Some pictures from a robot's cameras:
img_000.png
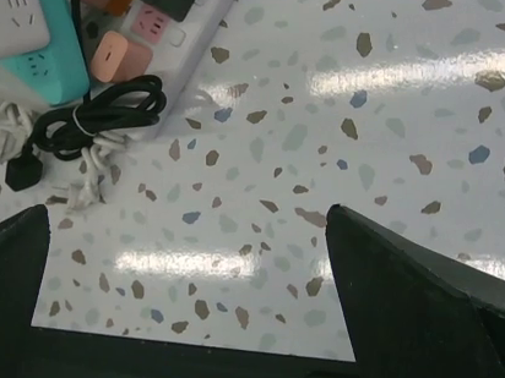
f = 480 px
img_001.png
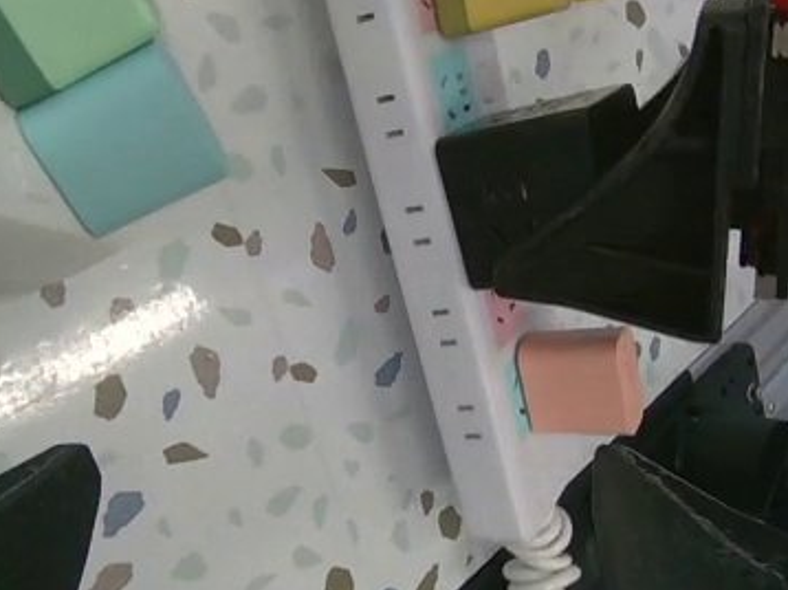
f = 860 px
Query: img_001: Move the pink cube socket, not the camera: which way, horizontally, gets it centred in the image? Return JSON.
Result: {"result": "left"}
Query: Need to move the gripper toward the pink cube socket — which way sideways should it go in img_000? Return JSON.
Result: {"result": "left"}
